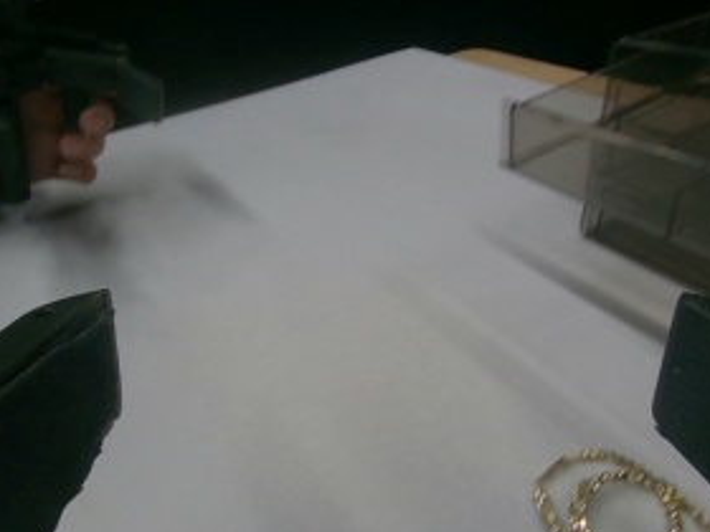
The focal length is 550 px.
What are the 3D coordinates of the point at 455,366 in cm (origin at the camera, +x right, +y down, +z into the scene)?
(4.3, 4.4, 24.2)

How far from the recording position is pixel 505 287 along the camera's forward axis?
284 mm

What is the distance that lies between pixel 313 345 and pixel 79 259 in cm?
18.0

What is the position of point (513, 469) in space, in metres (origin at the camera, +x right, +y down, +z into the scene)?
(0.057, 0.073, 0.199)

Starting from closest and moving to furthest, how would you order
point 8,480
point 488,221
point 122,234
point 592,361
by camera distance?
point 8,480, point 592,361, point 488,221, point 122,234

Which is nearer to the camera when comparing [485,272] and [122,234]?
[485,272]

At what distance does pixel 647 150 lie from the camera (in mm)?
182

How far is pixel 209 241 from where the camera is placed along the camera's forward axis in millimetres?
345

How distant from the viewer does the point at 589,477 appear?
0.637 ft

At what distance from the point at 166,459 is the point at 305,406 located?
59 mm

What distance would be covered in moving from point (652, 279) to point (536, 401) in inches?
4.12

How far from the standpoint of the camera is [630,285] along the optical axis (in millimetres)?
277

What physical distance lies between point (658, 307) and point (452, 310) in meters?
0.094

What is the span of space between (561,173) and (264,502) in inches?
6.60

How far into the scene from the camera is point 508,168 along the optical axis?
9.62 inches

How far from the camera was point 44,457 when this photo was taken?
0.068 meters

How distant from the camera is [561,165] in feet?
0.714

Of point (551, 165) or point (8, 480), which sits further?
point (551, 165)

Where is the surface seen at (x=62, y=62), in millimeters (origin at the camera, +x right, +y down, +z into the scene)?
(-174, -121, 321)

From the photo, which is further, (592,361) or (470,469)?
(592,361)

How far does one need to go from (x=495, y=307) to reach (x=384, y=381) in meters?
0.071

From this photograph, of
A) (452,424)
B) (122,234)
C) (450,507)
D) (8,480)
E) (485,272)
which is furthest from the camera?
(122,234)

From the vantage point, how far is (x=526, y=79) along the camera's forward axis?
54.5 cm
